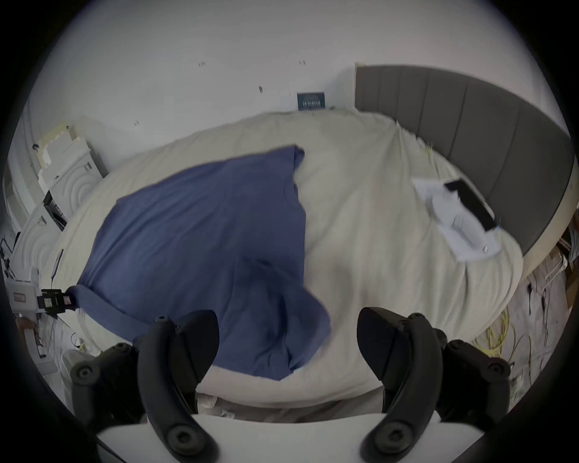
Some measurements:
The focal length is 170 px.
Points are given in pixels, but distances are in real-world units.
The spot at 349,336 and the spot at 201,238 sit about 0.252 m from each other.
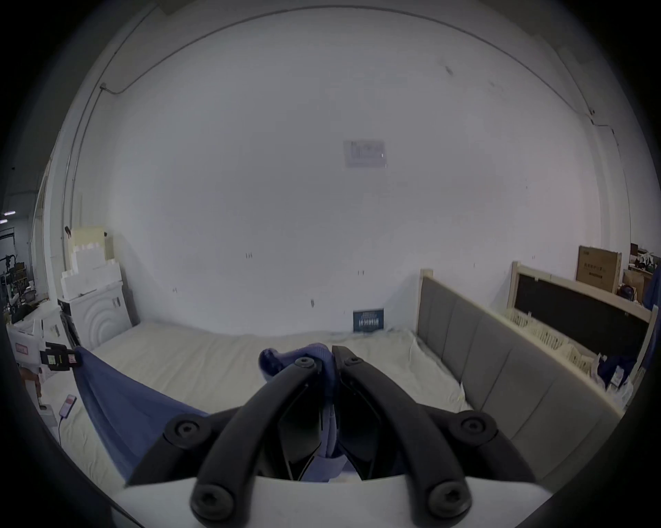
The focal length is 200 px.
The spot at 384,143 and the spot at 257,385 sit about 1.311 m from each other.
